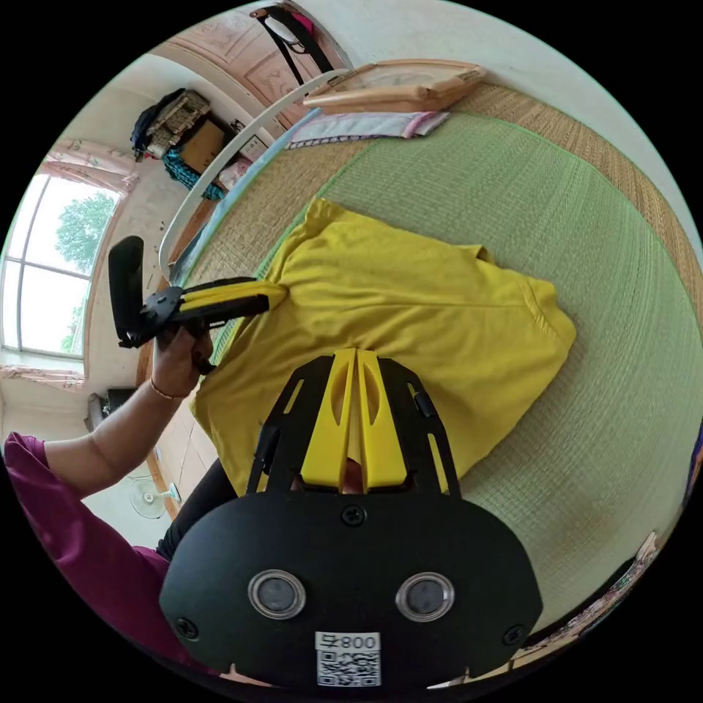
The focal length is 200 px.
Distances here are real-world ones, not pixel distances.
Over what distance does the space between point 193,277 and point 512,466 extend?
73.6 centimetres

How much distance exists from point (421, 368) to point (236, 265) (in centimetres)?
41.5

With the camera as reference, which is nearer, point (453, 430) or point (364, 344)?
point (453, 430)

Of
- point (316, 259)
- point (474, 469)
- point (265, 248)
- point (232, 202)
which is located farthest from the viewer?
point (232, 202)

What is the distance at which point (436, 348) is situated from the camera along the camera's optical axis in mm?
178

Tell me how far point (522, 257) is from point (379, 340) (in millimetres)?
205

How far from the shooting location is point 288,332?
0.763 ft

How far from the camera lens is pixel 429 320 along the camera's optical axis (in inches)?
7.14

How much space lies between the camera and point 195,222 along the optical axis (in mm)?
1696

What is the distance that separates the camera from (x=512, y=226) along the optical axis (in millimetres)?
179

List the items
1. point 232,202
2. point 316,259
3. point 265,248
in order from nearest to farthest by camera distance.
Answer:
point 316,259
point 265,248
point 232,202

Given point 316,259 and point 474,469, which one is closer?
point 474,469

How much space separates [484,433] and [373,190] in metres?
0.355

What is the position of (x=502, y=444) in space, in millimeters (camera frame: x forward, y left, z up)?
(154, -142, -83)

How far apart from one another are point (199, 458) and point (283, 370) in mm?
1903

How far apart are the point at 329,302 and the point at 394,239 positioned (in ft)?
0.340

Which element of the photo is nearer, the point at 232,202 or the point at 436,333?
the point at 436,333

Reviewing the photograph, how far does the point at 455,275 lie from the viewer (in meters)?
0.172

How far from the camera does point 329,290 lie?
0.218m

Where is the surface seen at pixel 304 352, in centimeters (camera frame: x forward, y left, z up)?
(22.5, 5.4, 0.6)

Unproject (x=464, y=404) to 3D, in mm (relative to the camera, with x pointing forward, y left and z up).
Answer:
(165, -99, -42)

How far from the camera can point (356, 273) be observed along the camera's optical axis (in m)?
0.209

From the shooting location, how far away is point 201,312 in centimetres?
17.7
